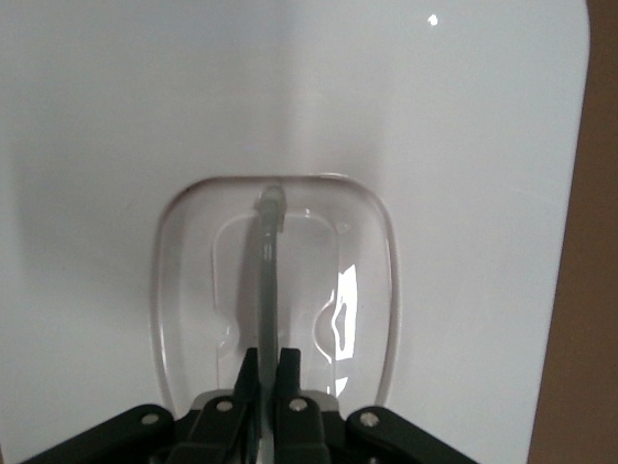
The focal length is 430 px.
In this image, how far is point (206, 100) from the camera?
157 mm

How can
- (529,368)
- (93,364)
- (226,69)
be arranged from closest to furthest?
(226,69)
(93,364)
(529,368)

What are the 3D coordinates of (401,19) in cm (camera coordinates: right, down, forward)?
(3.6, -8.4, 16.7)

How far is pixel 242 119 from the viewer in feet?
0.520

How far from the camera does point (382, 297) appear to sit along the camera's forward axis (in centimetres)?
17.6

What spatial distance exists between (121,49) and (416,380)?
0.182m

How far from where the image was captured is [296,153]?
0.161 meters

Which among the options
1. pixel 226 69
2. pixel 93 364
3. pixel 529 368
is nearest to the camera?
pixel 226 69

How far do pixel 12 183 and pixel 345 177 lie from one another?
0.445 ft

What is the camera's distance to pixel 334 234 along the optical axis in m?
0.168

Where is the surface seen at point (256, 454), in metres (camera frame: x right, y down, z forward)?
(-0.016, 0.069, 0.132)

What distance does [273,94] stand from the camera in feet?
0.514

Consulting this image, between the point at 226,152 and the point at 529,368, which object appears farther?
the point at 529,368

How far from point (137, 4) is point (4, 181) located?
90 mm

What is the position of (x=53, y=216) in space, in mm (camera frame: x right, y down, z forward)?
(-101, -6, 165)

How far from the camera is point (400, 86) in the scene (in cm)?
16.3

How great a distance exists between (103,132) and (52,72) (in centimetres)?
3.4

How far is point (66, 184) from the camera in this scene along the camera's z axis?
0.164 m

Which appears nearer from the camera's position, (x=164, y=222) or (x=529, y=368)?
(x=164, y=222)

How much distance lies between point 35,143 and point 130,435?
0.127 m

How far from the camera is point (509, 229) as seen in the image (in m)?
0.180

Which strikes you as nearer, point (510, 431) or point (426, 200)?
point (426, 200)

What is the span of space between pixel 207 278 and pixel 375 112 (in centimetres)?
9.2
